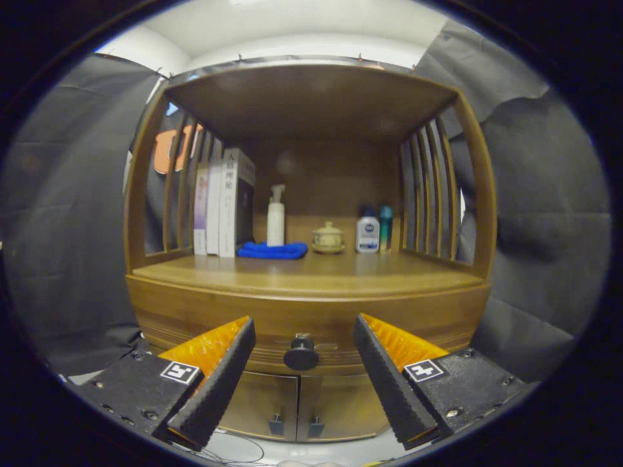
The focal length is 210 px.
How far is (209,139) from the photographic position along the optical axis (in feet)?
1.486

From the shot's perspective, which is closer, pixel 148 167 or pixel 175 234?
pixel 148 167

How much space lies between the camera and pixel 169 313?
22.1 cm

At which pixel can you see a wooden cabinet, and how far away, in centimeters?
(477, 214), 24.5 centimeters

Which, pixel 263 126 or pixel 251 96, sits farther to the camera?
pixel 263 126

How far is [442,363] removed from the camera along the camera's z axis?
6.2 cm

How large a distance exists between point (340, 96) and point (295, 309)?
1.413ft

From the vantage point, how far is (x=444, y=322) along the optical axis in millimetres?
220

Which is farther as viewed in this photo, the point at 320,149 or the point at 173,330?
the point at 320,149

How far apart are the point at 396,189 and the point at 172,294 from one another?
60.7 cm

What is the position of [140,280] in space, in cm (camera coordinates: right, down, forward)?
(-24.8, 7.7, 21.8)

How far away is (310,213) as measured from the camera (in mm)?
574

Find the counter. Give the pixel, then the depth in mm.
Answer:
(305,275), 300 mm

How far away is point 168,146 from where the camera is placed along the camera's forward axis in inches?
31.61

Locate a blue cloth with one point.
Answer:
[272,250]

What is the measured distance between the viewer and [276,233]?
52.8 centimetres

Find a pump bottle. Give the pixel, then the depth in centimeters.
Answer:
(276, 217), 52.8 centimeters

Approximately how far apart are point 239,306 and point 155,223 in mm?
934

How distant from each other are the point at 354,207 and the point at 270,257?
0.949 feet

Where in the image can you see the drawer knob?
(300, 355)

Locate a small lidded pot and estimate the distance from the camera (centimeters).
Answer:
(328, 239), 50.1 centimeters

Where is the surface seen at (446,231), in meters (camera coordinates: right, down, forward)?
(0.276, -0.005, 0.362)

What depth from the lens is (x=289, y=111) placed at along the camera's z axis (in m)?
0.396
